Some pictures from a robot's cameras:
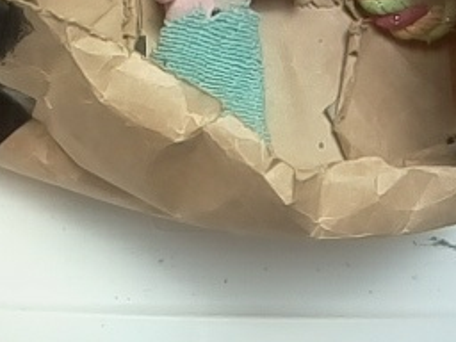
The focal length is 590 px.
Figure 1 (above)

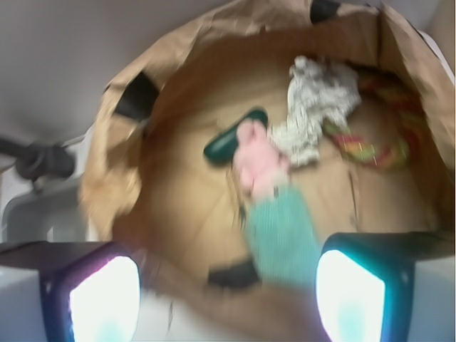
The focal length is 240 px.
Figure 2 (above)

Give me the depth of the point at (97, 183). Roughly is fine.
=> 14 cm
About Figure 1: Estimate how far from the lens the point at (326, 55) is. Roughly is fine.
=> 29 cm
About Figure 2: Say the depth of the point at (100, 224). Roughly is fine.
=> 14 cm
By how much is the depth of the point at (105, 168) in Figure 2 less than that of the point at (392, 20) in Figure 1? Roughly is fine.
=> 15 cm
